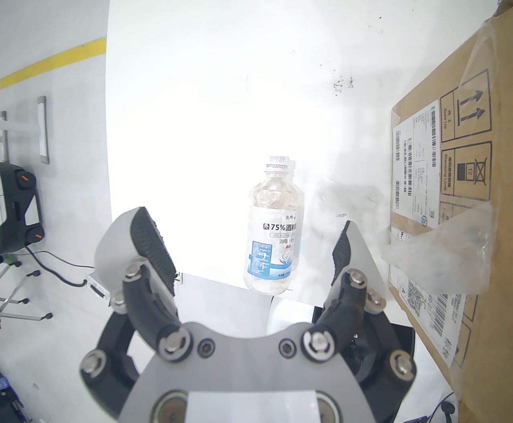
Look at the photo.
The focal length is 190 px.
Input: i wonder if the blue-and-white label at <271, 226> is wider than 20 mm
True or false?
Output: True
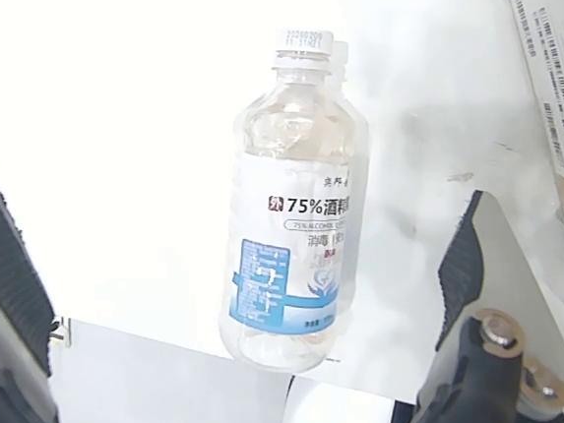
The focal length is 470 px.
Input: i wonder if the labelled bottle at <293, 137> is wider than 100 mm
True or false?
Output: False
